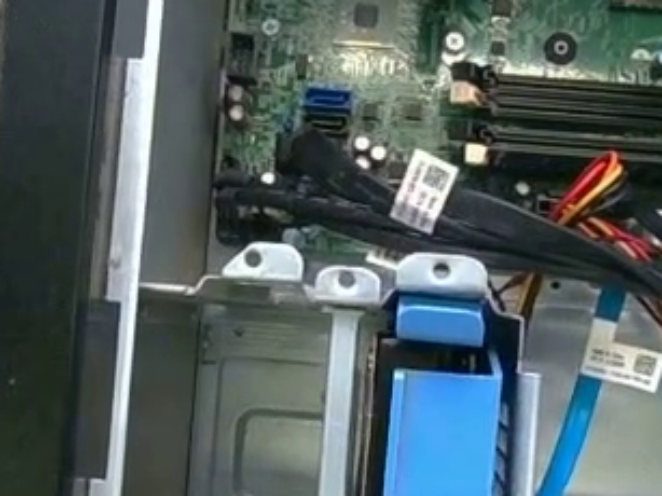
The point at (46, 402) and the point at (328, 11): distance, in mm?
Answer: 206 mm.
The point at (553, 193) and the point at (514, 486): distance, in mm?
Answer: 144 mm.
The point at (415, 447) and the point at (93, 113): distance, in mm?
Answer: 85 mm.
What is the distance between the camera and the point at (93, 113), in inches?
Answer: 6.1 in.
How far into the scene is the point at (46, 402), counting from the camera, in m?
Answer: 0.151 m.
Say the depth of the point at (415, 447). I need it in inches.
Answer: 6.4 in.
